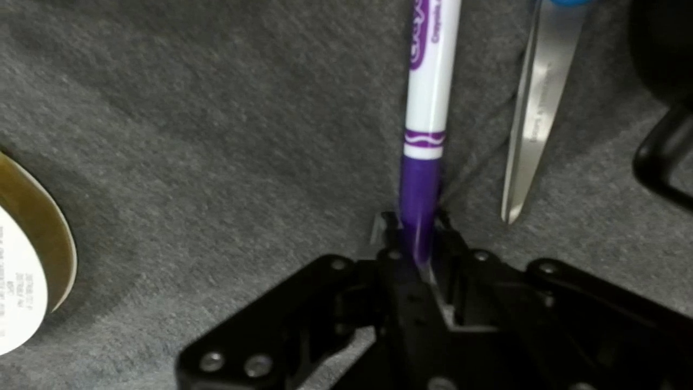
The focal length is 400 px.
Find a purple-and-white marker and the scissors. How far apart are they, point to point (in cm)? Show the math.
Purple-and-white marker: at (429, 83), depth ≈ 13.5 cm
Scissors: at (542, 66), depth ≈ 14.3 cm
Offset across the image ≈ 4.3 cm
Depth offset = 14.3 - 13.5 = 0.8 cm
Distance = √(offset across the image² + depth offset²) = √(4.3² + 0.8²) = 4.4 cm
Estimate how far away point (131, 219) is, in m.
0.171
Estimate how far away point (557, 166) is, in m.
0.165
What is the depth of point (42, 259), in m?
0.156
